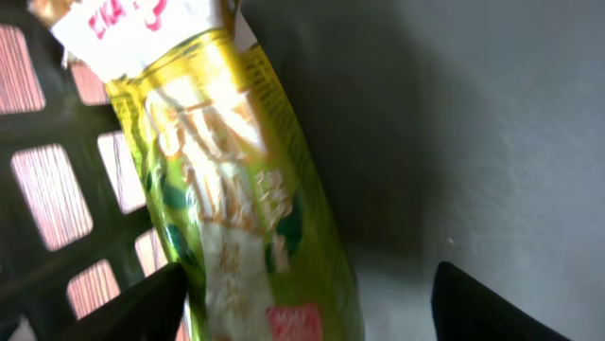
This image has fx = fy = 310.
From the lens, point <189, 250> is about 7.9cm away.
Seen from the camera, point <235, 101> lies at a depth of 7.0cm.
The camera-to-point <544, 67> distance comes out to 9.4cm.
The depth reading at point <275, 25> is 10.6cm.
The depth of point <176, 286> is 8.9cm.
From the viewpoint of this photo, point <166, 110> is 7.3cm away.
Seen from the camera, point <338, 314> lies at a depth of 8.5cm.
